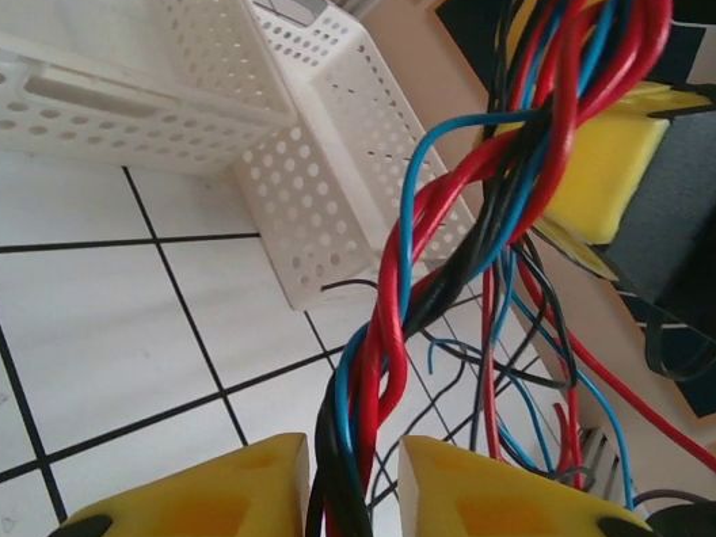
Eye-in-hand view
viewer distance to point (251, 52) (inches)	14.5
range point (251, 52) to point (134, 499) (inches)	13.9
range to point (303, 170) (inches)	14.1
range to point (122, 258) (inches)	11.6
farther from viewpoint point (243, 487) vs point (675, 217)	point (675, 217)
